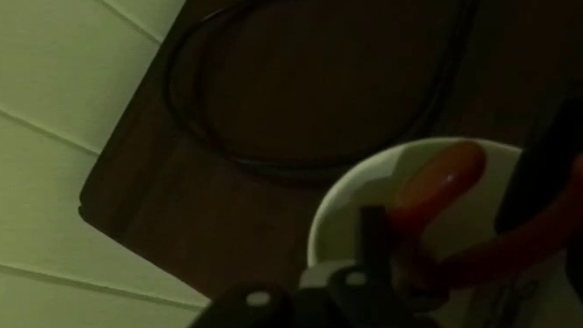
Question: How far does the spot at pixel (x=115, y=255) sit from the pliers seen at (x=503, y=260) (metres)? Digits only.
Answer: 0.359

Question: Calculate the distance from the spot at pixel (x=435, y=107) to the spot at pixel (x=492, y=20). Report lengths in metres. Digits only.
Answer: 0.052

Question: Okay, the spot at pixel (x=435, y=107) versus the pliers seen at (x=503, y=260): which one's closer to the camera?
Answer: pliers seen at (x=503, y=260)

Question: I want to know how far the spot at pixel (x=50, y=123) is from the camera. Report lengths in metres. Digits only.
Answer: 0.390

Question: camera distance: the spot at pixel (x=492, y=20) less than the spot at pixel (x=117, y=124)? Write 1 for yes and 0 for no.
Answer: 1

